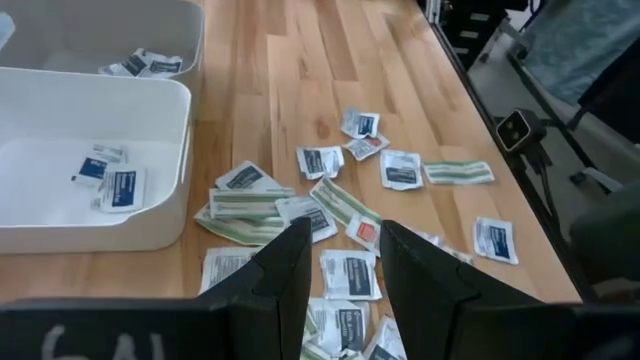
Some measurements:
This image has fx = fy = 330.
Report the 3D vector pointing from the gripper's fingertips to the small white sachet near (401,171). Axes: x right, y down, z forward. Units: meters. (0.085, -0.032, 0.278)
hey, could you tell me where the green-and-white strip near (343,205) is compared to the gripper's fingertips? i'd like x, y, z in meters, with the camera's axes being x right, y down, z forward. (0.013, 0.005, 0.234)
